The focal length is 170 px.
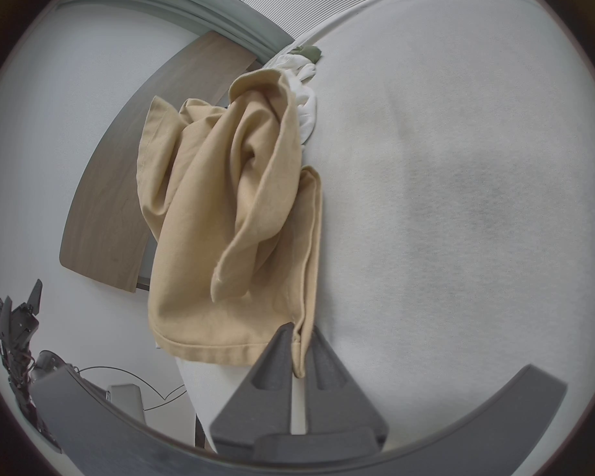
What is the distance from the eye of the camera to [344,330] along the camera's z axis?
7.0 cm

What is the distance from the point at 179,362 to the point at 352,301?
0.326 metres

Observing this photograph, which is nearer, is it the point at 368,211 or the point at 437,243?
the point at 437,243

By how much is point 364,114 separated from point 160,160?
0.160m

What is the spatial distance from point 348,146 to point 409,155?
43mm

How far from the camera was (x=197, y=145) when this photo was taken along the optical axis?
110 mm

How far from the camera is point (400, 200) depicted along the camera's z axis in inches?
2.71

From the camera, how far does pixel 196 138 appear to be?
0.365ft

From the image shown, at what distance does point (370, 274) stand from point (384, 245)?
0.014 meters

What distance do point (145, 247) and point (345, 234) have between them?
79.9 centimetres

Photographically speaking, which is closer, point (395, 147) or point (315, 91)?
point (395, 147)

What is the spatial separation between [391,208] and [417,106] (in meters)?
0.071

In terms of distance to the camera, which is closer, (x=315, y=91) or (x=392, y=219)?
(x=392, y=219)

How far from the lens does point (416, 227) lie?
6.1 cm

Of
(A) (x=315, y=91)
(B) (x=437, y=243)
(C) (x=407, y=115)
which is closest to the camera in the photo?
(B) (x=437, y=243)

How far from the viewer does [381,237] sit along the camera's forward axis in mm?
71

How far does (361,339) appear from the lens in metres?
0.062

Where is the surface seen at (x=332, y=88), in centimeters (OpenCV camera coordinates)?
(3.7, -15.7, 13.7)

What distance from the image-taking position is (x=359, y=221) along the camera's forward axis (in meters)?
0.081

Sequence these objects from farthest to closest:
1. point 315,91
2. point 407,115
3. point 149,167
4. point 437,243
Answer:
point 315,91, point 149,167, point 407,115, point 437,243

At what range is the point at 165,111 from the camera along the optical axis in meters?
0.105

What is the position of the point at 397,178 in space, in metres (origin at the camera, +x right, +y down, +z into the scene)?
(0.049, -0.029, 0.072)

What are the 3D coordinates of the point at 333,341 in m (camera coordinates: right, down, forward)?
(0.017, 0.050, 0.071)
